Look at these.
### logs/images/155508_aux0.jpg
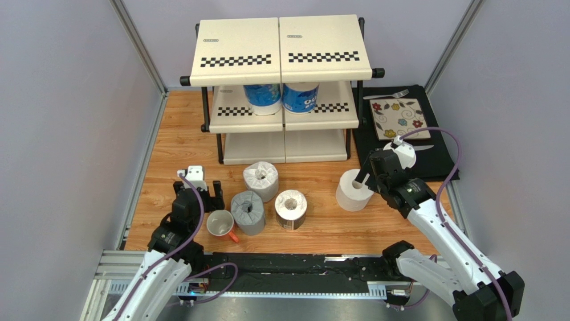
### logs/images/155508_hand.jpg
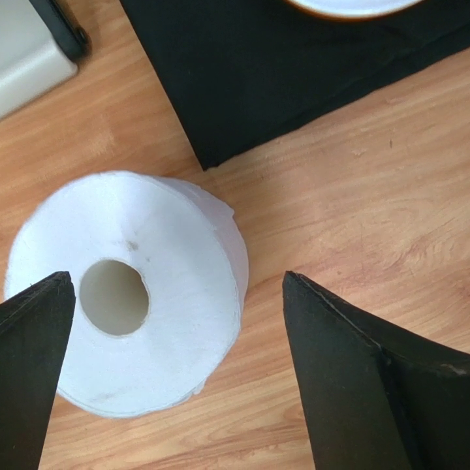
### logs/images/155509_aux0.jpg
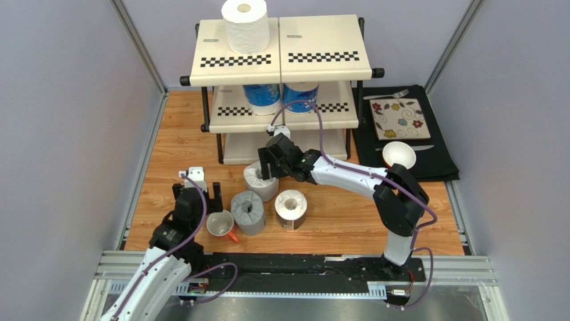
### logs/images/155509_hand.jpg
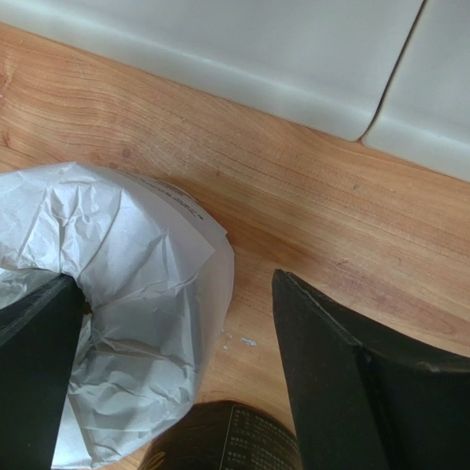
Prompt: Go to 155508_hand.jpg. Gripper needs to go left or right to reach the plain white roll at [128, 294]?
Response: left

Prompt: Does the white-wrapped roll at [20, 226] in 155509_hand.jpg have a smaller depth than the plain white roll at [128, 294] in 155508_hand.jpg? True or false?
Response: true

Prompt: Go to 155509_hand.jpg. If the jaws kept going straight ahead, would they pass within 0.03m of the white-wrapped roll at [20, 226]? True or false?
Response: false

